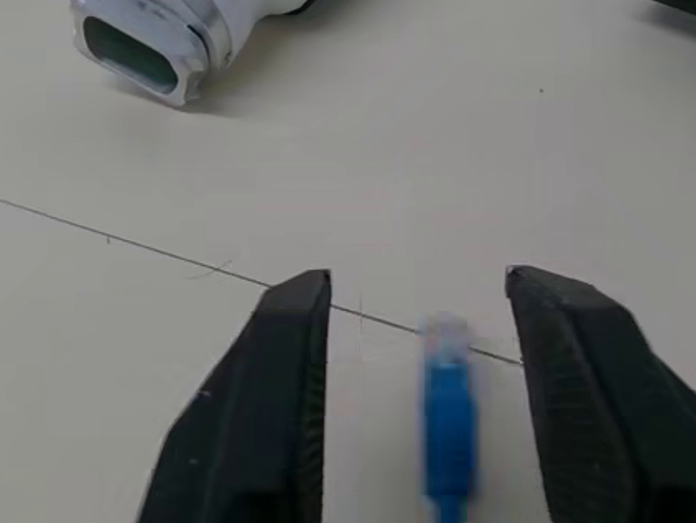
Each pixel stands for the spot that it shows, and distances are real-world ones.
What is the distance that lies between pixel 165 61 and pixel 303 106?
0.159ft

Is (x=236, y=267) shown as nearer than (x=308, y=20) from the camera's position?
Yes

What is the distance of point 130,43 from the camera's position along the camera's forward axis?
215mm

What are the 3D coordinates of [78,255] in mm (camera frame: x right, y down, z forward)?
(-78, -2, 187)

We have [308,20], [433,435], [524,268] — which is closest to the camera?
[524,268]

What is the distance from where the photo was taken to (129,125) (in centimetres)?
21.9

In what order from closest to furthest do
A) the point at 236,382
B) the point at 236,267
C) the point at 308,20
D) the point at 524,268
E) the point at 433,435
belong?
the point at 236,382 → the point at 524,268 → the point at 433,435 → the point at 236,267 → the point at 308,20

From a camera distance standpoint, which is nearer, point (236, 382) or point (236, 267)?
point (236, 382)

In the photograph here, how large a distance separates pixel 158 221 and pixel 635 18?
0.634 feet

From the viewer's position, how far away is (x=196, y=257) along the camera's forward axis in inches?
7.33

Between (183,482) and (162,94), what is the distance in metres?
0.179

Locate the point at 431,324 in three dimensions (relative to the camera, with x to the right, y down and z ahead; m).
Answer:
(0.021, 0.016, 0.165)

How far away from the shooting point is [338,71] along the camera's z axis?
0.234 meters

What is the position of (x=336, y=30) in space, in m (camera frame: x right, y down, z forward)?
(-0.004, -0.090, 0.248)

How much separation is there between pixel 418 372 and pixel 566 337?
0.275 feet

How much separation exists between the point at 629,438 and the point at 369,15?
0.224 meters

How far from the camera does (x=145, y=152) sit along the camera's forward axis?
0.211m

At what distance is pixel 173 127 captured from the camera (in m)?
0.218

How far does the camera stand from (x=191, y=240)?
0.190 metres

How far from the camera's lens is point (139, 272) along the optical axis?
18.4 cm

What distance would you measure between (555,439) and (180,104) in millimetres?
179

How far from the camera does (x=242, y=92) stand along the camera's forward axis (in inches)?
8.98
